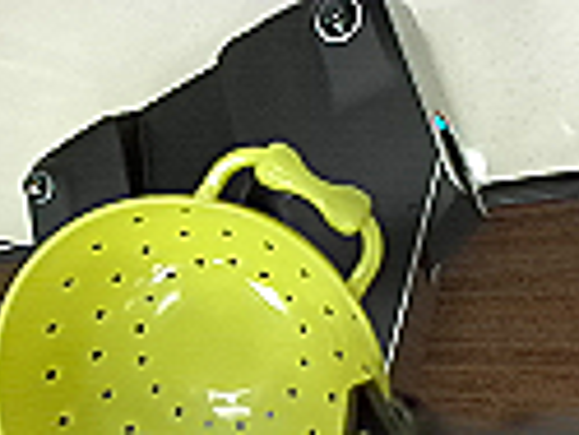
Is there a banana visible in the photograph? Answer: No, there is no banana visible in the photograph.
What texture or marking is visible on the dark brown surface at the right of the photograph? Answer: The dark brown surface shows streaks resembling wood grain.
Which would the camera see as farther away: point column 358, row 358 or point column 516, row 409? Answer: Point column 516, row 409.
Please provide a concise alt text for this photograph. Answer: A yellow-green colander with a looped handle is seen in front of a black object, with pale and dark brown surfaces around them.
